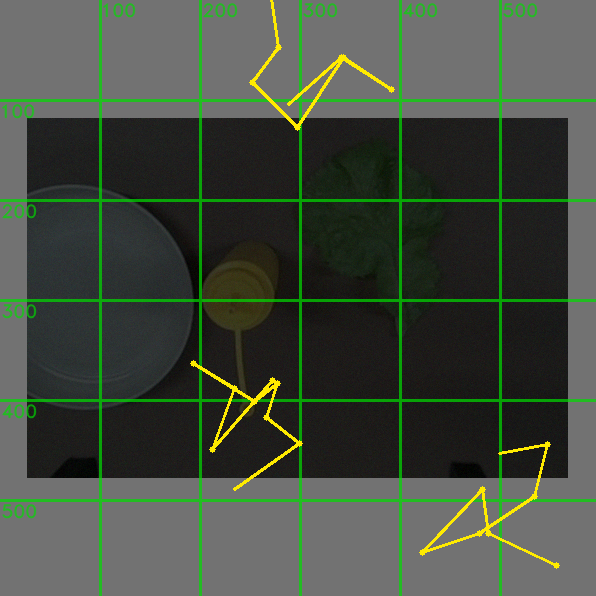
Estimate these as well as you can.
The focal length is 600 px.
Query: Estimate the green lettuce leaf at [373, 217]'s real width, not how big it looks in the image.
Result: 5.7 inches.
